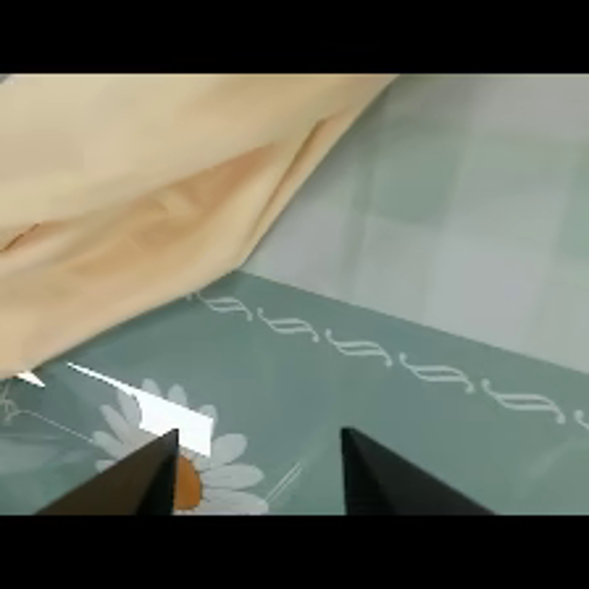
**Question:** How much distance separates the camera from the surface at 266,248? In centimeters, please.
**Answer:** 28

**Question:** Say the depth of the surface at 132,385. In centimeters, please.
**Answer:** 35

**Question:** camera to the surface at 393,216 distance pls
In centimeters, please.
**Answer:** 25

